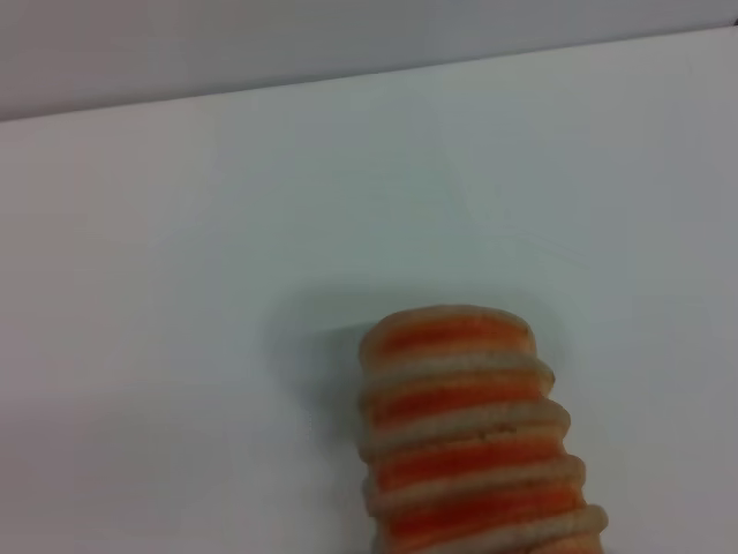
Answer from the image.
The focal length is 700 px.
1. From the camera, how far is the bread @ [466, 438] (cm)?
Looks like 21.7 cm.
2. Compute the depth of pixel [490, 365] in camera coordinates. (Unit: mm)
229 mm or so.
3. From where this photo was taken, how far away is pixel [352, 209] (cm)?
About 31.0 cm from the camera.
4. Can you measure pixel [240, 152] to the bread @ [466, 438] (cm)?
Around 17.6 cm, point to point.
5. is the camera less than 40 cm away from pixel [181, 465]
Yes.
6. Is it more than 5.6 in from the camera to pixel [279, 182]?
Yes.
